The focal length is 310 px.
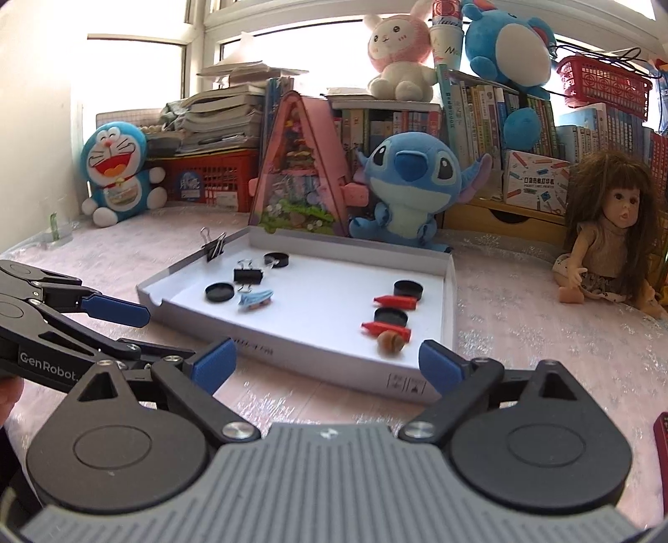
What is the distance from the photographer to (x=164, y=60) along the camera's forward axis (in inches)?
28.10

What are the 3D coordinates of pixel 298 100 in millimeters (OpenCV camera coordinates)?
(-49, -254, 430)

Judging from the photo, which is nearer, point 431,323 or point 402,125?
point 431,323

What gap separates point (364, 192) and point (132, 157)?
1.771 feet

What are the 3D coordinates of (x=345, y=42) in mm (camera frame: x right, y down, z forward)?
(40, -571, 650)

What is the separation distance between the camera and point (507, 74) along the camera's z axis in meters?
0.436

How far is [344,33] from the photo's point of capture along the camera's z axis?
64.3 cm

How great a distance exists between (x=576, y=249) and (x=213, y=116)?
72.6 cm

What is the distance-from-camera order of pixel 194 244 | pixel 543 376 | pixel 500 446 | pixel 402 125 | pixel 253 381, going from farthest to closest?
pixel 402 125 → pixel 194 244 → pixel 253 381 → pixel 543 376 → pixel 500 446

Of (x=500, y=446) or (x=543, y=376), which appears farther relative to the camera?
(x=543, y=376)

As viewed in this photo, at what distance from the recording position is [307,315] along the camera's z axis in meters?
0.310

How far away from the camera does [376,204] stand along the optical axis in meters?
0.491

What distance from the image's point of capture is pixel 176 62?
0.760 m

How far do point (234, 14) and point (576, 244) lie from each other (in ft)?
3.425

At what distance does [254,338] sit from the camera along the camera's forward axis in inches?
9.25

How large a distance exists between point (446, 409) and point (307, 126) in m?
0.456

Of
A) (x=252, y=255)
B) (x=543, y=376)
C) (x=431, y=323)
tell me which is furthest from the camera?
(x=252, y=255)

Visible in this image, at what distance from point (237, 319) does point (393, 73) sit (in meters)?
0.558

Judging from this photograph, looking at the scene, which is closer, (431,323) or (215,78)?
(431,323)

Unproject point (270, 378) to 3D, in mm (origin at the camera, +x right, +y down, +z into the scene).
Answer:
(-47, 88, 229)

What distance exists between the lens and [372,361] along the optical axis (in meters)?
0.204

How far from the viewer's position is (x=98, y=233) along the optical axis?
1.771 ft

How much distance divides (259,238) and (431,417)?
439mm
